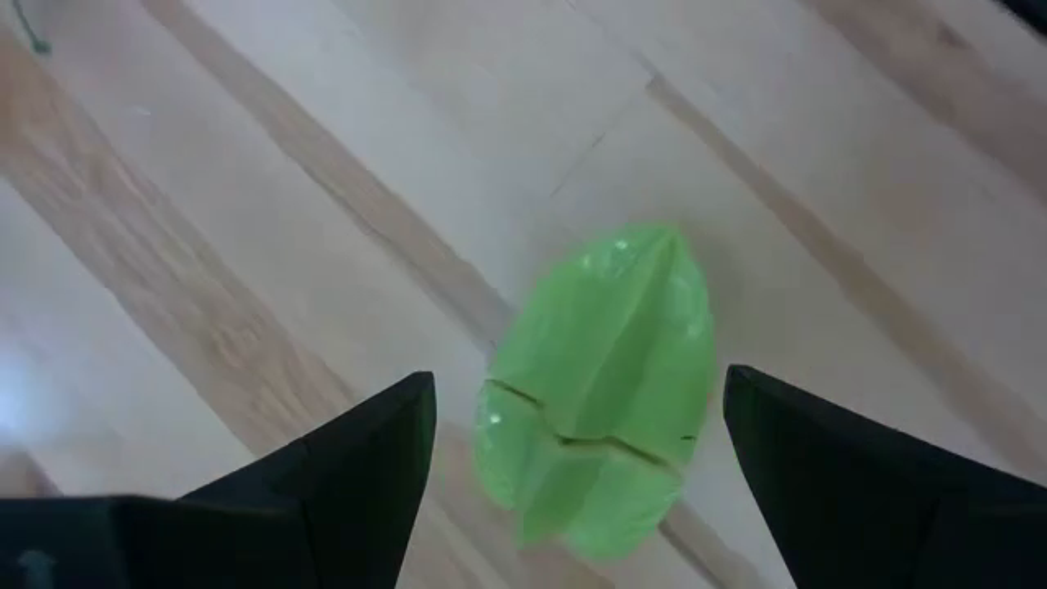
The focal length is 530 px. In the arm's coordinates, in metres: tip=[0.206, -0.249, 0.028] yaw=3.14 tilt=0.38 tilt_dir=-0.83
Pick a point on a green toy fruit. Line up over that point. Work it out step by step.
Green toy fruit: at (597, 385)
Going straight down, the gripper lands at: (579, 389)
Gap right in the picture ≈ 0.004 m
Gap up in the picture ≈ 0.001 m
Picture right, in the arm's axes = (cos(yaw), sin(yaw)) = (cos(3.14), sin(3.14)) = (-1.000, 0.002)
Picture up, in the arm's axes = (-sin(yaw), cos(yaw)) = (-0.002, -1.000)
Move = gap right * picture right + gap up * picture up = 0.004 * (-1.000, 0.002) + 0.001 * (-0.002, -1.000) = (-0.004, -0.001) m
New position = tip + move = (0.206, -0.249) + (-0.004, -0.001) = (0.202, -0.250) m
Distance to move = sqrt((-0.004)^2 + (-0.001)^2) = 0.004 m
Lined up to begin with (within 0.02 m)? 0.004 < 0.02, so yes
